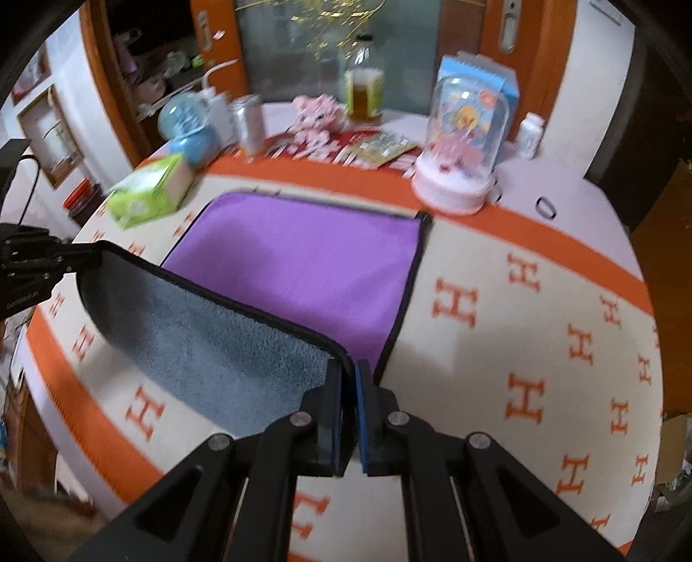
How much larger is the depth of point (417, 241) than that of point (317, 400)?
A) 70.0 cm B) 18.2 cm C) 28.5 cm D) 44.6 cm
B) 18.2 cm
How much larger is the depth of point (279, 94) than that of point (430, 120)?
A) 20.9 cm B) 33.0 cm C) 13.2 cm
B) 33.0 cm
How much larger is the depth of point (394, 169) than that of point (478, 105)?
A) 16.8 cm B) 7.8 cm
A) 16.8 cm
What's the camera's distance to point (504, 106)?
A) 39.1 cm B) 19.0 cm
B) 19.0 cm
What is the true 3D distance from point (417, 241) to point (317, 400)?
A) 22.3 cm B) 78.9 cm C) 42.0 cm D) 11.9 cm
A) 22.3 cm
